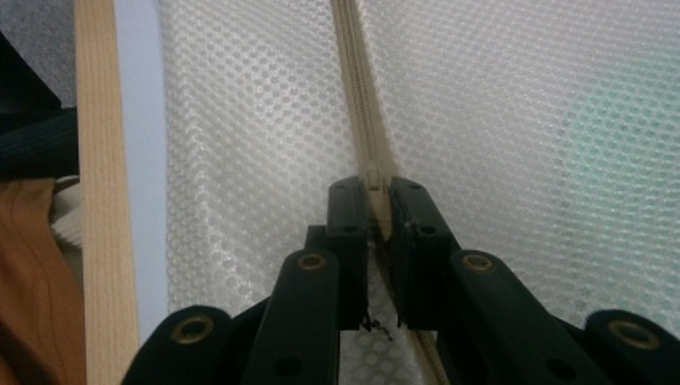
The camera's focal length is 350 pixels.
closer one? the point at (167, 218) / the point at (501, 364) The point at (501, 364).
closer one? the point at (514, 85) / the point at (419, 283) The point at (419, 283).
Guess how far the point at (600, 174) is from the lens. A rough figure will do. Don't use digits. Thirteen centimetres.
From the point at (600, 174), how far is the point at (501, 364)? A rough figure will do. Don't use digits. Eleven centimetres.
How far back from the lens is the point at (481, 32)? A rough figure will do. Don't use digits. Fourteen centimetres.
At what distance from the camera does the point at (603, 79) appear? A rough figure will do. Don't use digits. Fourteen centimetres.
